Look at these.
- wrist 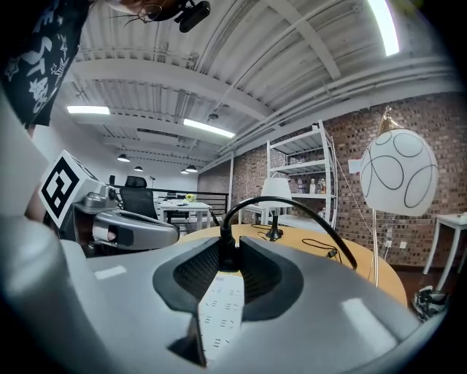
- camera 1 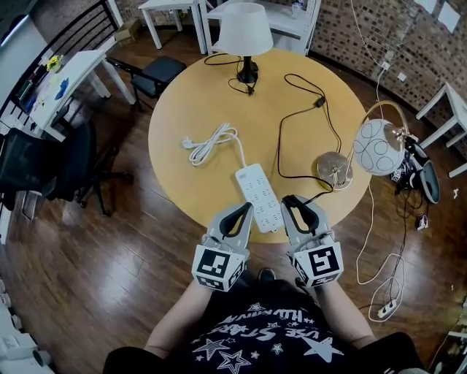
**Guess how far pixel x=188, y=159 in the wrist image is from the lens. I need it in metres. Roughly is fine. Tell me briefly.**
4.7 meters from the camera.

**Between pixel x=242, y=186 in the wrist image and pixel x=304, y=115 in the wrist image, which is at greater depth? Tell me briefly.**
Farther: pixel x=242, y=186 in the wrist image

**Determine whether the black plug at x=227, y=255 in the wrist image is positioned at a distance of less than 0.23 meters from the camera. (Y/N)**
Y.

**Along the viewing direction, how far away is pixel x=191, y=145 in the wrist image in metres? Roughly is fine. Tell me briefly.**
About 3.5 meters.

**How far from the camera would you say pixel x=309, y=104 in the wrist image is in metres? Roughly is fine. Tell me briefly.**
1.3 meters from the camera.

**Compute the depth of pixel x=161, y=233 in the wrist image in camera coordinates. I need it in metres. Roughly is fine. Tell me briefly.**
I'd say 0.1 meters.

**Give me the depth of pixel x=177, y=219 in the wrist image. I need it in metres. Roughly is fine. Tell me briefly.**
Looks like 2.7 meters.

